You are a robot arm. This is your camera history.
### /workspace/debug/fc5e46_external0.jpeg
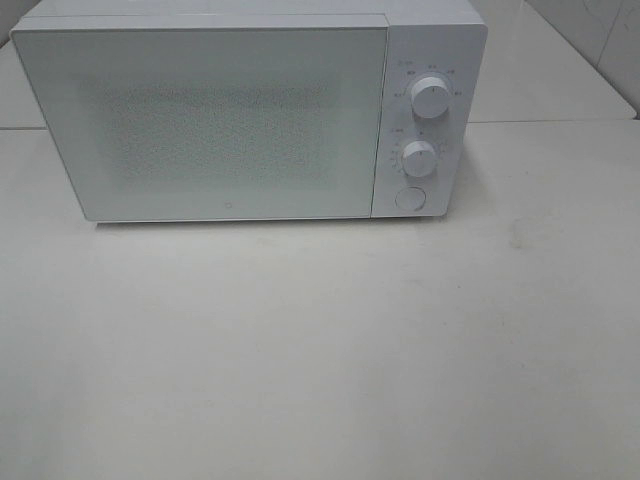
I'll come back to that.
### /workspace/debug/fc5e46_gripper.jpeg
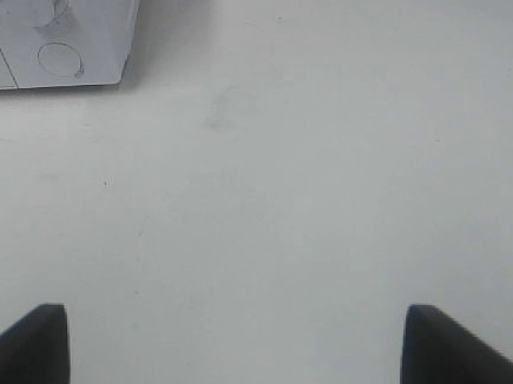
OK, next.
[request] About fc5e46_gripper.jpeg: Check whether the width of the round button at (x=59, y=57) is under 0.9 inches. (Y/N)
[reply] N.
